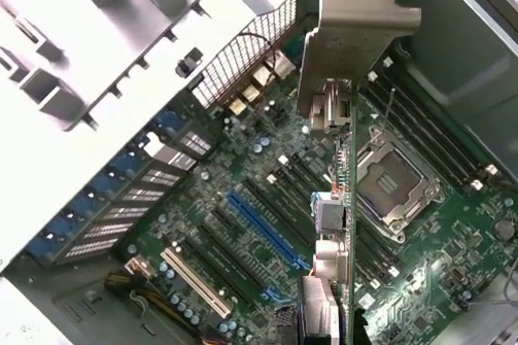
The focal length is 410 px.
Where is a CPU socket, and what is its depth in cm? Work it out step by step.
Location: (394, 191)
Edge pixels: (361, 210), (411, 161)
Span in pixels = √((411 − 361)² + (210 − 161)²) = 70 px
Actual span ≈ 6.7 cm
Depth = focal length × actual span ÷ span in pixels = 410 × 6.7 ÷ 70 = 39.2 cm
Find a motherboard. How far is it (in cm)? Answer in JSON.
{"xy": [228, 243], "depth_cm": 39.3}
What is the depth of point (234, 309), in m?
0.39
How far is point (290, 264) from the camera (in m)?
0.39
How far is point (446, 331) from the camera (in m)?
0.40
